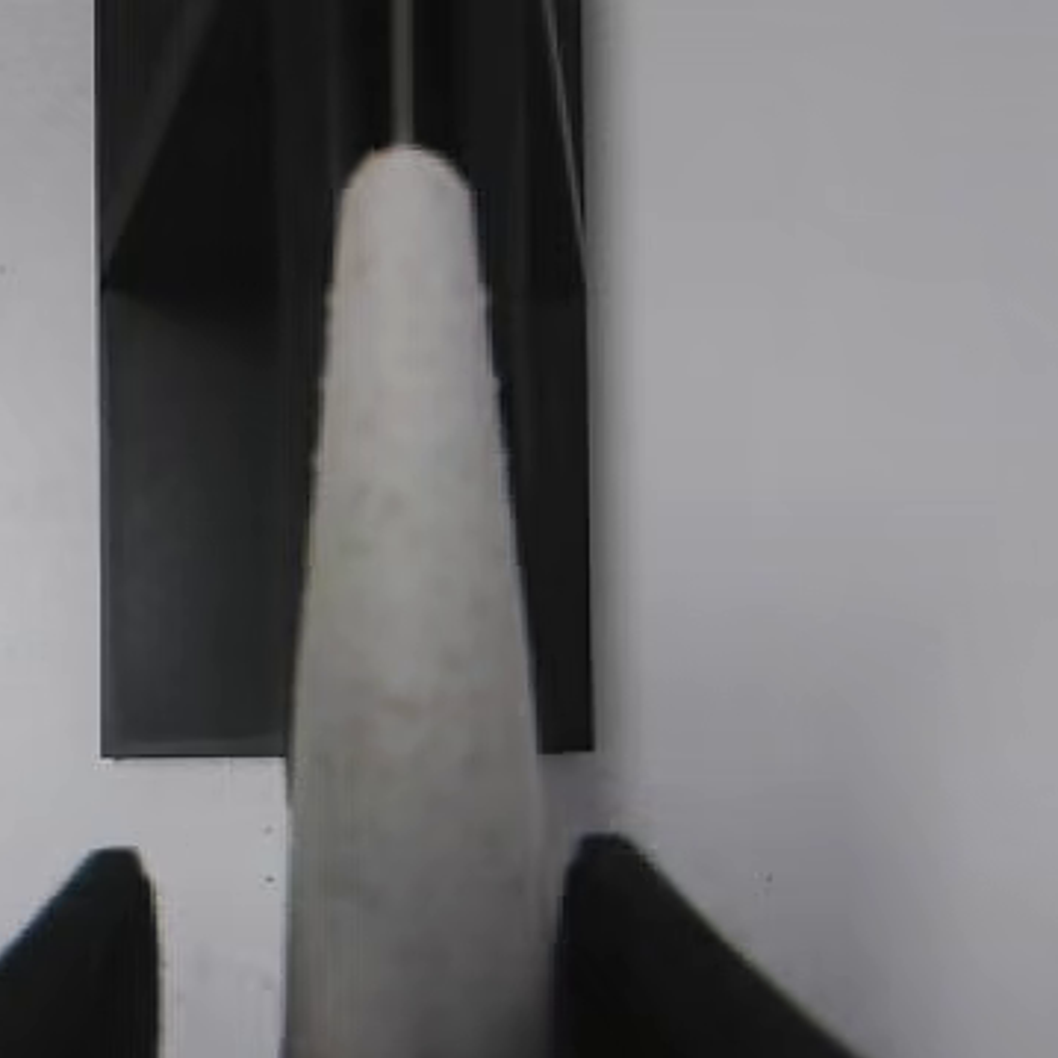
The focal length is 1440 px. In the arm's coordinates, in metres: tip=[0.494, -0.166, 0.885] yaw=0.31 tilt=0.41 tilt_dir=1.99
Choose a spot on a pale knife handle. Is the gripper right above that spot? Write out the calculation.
Pale knife handle: pixel (419, 590)
Spot straight below the gripper: (366, 955)
Offset right in the picture ~ 0.004 m
Offset up in the picture ~ 0.030 m
Picture right, in the arm's axes = (cos(yaw), sin(yaw)) = (cos(0.31), sin(0.31)) = (0.952, 0.305)
Picture up, in the arm's axes = (-sin(yaw), cos(yaw)) = (-0.305, 0.952)
Move = offset right * picture right + offset up * picture up = 0.004 * (0.952, 0.305) + 0.030 * (-0.305, 0.952) = (-0.005, 0.030) m
New position = tip + move = (0.494, -0.166) + (-0.005, 0.030) = (0.489, -0.136) m
Length of the move = sqrt((-0.005)**2 + 0.030**2) = 0.030 m
Lined up (within 0.02 m)? 0.030 >= 0.02, so no
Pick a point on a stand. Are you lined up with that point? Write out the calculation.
Stand: pixel (198, 440)
Spot straight below the gripper: (366, 955)
Offset right in the picture ~ -0.029 m
Offset up in the picture ~ 0.057 m
Picture right, in the arm's axes = (cos(yaw), sin(yaw)) = (cos(0.31), sin(0.31)) = (0.952, 0.305)
Picture up, in the arm's axes = (-sin(yaw), cos(yaw)) = (-0.305, 0.952)
Move = offset right * picture right + offset up * picture up = -0.029 * (0.952, 0.305) + 0.057 * (-0.305, 0.952) = (-0.045, 0.045) m
New position = tip + move = (0.494, -0.166) + (-0.045, 0.045) = (0.449, -0.121) m
Length of the move = sqrt((-0.045)**2 + 0.045**2) = 0.064 m
Lined up (within 0.02 m)? 0.064 >= 0.02, so no
